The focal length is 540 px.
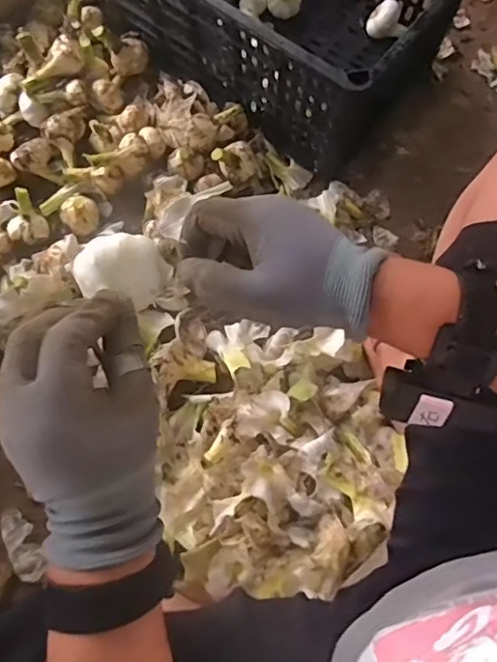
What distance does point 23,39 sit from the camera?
73.2 centimetres

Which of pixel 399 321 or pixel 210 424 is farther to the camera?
pixel 210 424

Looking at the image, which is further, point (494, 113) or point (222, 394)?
point (494, 113)

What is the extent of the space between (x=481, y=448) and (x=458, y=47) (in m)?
0.71

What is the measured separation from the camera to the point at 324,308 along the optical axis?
1.036 feet

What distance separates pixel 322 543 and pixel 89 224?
0.51 metres

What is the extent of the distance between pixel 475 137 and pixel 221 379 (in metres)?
0.53

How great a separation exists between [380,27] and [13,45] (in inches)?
22.53

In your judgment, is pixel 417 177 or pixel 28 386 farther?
pixel 417 177

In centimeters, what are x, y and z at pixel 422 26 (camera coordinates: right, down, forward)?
(19.2, -33.7, 57.1)

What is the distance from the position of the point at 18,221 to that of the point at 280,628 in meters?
0.60

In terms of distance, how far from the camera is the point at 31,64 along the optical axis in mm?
772

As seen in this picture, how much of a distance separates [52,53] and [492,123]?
67.6 centimetres

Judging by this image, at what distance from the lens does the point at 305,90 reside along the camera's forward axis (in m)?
0.64

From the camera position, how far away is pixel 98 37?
2.414 feet

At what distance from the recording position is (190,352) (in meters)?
0.75

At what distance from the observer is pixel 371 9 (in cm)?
79.7

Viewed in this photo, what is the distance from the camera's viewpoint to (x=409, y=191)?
799 mm

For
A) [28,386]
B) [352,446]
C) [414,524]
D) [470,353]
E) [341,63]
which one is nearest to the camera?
[28,386]

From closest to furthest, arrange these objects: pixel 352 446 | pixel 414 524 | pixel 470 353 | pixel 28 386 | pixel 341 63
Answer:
pixel 28 386
pixel 470 353
pixel 414 524
pixel 352 446
pixel 341 63

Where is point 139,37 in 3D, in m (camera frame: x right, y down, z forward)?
(-0.169, -0.457, 0.784)

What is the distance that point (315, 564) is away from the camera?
0.63 metres

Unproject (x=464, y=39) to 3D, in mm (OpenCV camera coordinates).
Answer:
(346, -468, 834)
